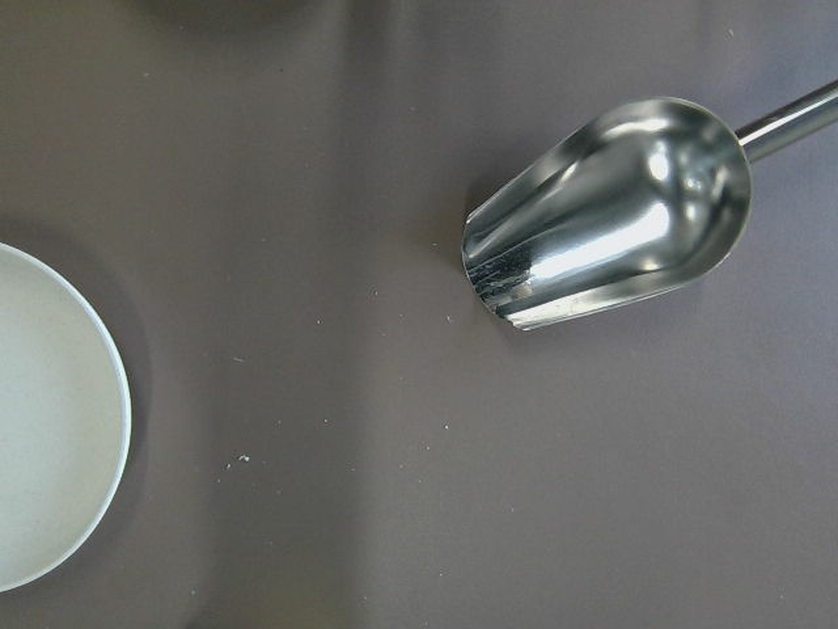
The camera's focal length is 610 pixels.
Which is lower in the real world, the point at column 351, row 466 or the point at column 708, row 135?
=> The point at column 351, row 466.
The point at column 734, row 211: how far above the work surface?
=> 3.4 cm.
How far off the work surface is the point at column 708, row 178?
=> 3.0 cm.
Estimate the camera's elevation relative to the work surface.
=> 34.7 cm.
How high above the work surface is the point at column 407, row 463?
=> 0.0 cm.
